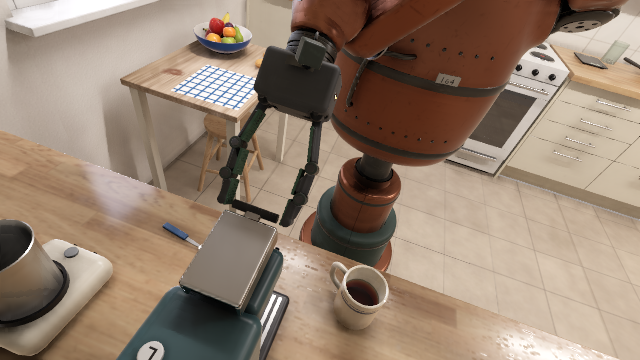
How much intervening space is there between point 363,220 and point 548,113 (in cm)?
188.6

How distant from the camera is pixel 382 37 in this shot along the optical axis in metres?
0.413

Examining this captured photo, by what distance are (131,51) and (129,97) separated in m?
0.217

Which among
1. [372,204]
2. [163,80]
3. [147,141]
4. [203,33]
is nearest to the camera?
[372,204]

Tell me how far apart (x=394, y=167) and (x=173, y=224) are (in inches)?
78.46

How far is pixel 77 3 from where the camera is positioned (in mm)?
1149

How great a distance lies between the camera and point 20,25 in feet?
3.155

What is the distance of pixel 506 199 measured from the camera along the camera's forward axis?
238.6 cm

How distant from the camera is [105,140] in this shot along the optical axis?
58.68 inches

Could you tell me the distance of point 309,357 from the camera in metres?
0.518

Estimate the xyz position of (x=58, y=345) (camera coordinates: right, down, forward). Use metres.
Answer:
(-0.392, 0.248, 0.471)

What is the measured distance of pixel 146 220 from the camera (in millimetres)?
654

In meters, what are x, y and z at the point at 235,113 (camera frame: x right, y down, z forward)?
(-0.342, -0.269, 1.272)

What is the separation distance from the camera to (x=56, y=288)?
1.528 feet

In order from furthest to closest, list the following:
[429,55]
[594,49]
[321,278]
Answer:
[594,49]
[321,278]
[429,55]

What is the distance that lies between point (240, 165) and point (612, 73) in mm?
2716

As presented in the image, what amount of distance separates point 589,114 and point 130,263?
104.36 inches

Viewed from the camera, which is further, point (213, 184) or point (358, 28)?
point (213, 184)

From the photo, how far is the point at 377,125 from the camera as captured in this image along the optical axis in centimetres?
70.2

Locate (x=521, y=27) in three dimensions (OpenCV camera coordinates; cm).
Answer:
(35.2, -26.6, 55.0)

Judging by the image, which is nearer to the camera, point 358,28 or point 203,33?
point 358,28

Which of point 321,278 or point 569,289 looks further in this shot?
point 569,289

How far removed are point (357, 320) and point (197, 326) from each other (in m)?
0.289
